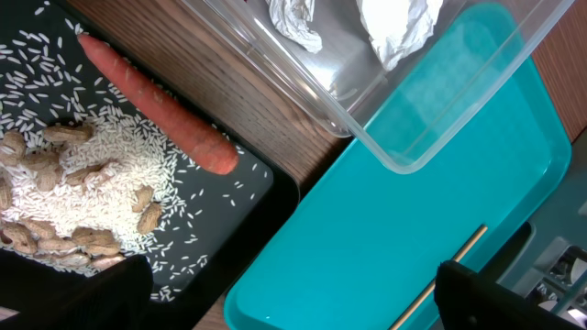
Before approaching the teal tray seen at column 339, row 273, the arm must first move 5.2 cm to the right and 18.9 cm down.
For a straight-on approach to the carrot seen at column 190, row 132, shift the end effector 7.3 cm to the left and 0.1 cm up.
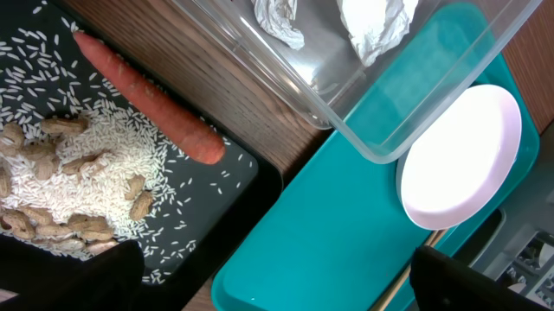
Before approaching the teal tray seen at column 320, row 258, the arm must first move 5.2 cm to the right and 19.0 cm down.
For a straight-on approach to the black tray seen at column 33, row 263, shift the end effector 19.8 cm to the left and 10.6 cm down.
